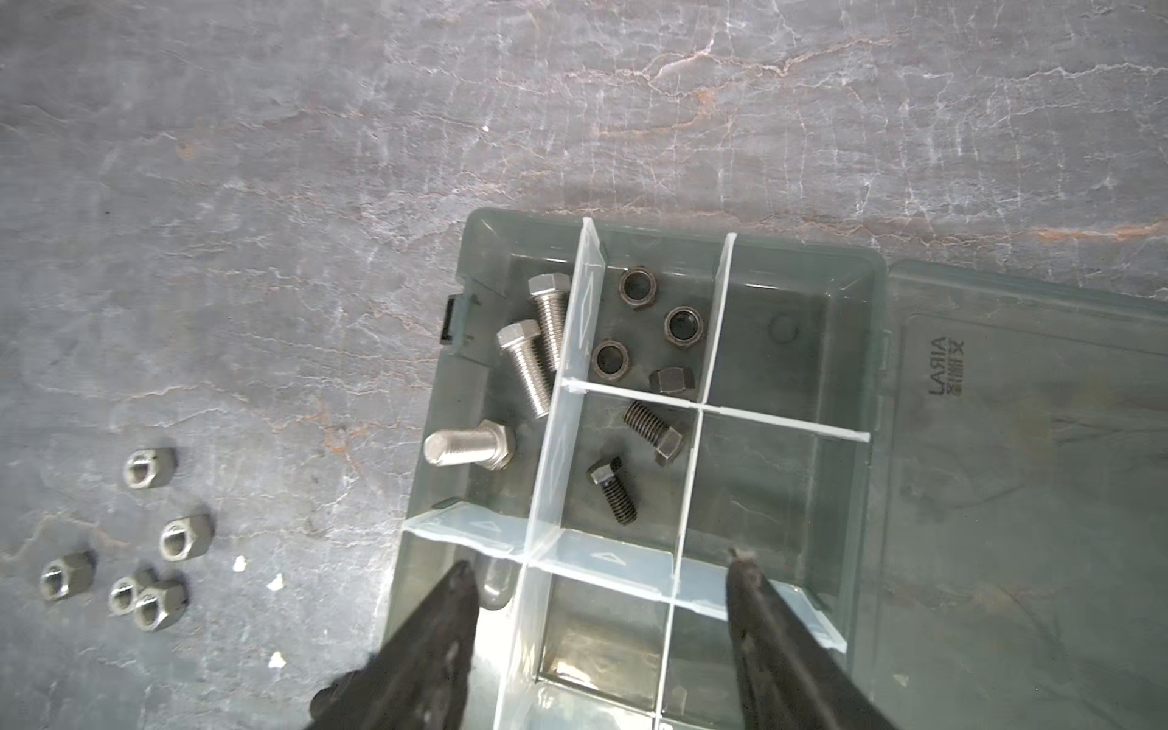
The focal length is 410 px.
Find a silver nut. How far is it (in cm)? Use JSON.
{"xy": [184, 541], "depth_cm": 26.7}
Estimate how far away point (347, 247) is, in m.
0.277
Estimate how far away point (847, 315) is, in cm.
19.7
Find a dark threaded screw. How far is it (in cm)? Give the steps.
Position in the image: (602, 472)
Edge pixels: (602, 459), (622, 524)
Size in the image = sqrt((622 - 602)^2 + (524 - 459)^2) = 68 px
True size ≈ 3.4 cm
Distance = focal length * true size / size in the image = 410 * 3.4 / 68 = 20.5 cm
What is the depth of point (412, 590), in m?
0.201
